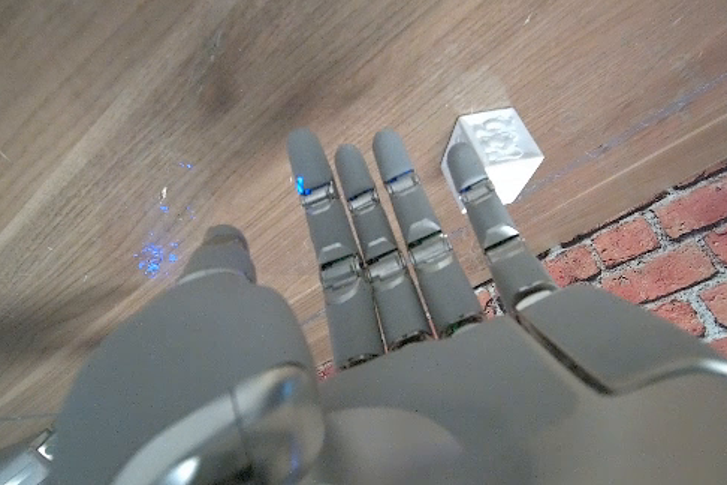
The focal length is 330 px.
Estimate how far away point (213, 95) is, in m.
0.193
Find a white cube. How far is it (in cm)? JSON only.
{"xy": [495, 147], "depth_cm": 25.6}
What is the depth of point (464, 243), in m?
0.486
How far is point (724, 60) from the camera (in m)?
0.322
